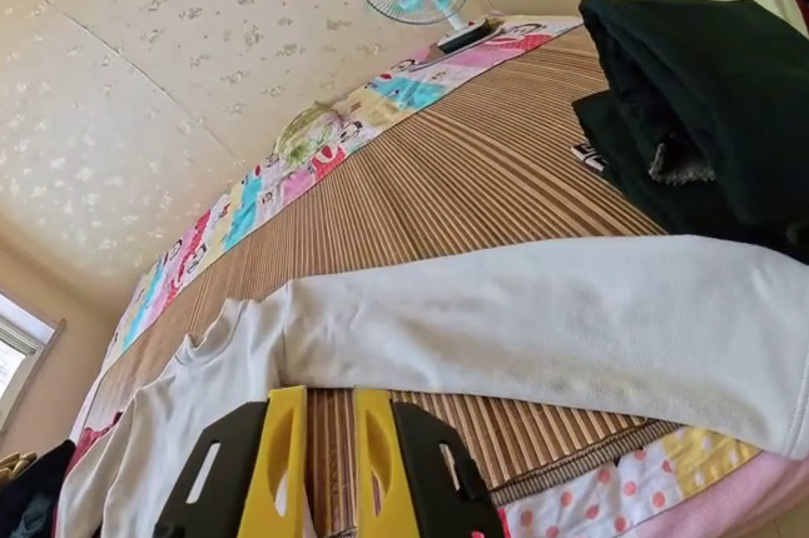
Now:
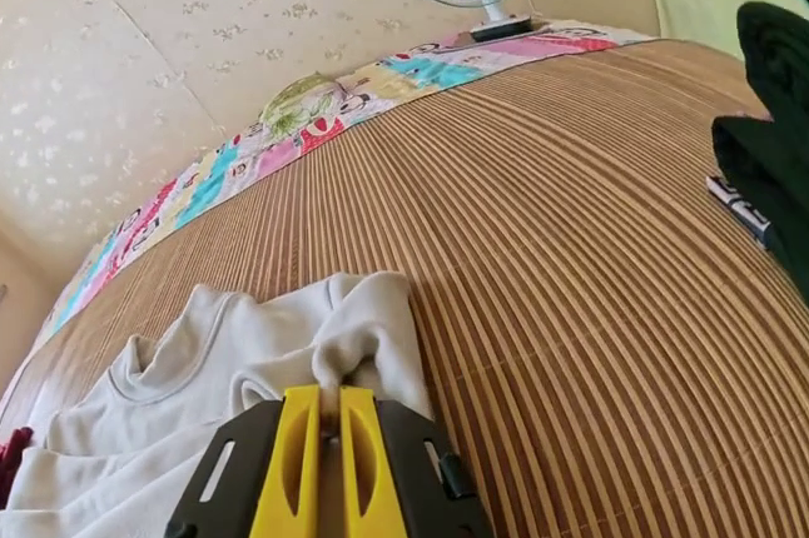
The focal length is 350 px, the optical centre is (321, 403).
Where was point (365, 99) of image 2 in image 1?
[358, 126]
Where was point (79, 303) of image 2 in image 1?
[145, 322]
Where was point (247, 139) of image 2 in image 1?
[267, 169]
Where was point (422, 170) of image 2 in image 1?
[400, 188]
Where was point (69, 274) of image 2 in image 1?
[124, 303]
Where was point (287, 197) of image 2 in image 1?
[311, 220]
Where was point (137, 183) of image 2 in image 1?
[174, 217]
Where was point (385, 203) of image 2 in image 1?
[378, 214]
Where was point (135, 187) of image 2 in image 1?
[174, 221]
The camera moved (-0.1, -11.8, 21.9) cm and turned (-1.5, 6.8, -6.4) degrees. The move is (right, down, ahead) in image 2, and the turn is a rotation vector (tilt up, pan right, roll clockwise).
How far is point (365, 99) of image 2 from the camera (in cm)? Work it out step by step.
Same point in image 1: (358, 126)
Lens distortion: too large to triangulate
Estimated depth ≈ 71.4 cm
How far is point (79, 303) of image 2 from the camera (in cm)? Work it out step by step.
Same point in image 1: (145, 322)
Lens distortion: too large to triangulate
Estimated depth ≈ 106.1 cm
